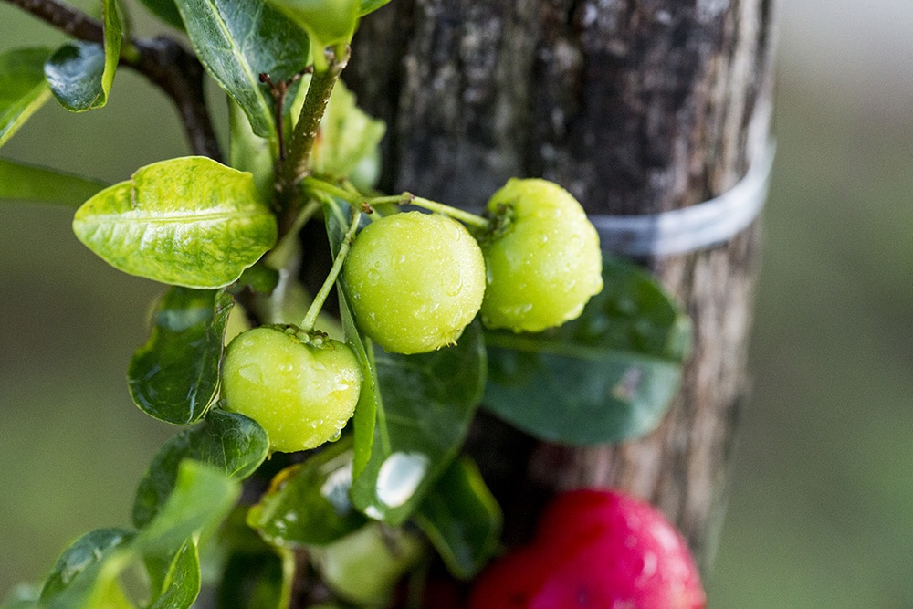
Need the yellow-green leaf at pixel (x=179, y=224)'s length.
2.4 centimeters, roughly.
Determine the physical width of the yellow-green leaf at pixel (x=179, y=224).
Looks like 1.5 centimeters.
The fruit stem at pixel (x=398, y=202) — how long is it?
Roughly 2.4 centimeters at its longest.
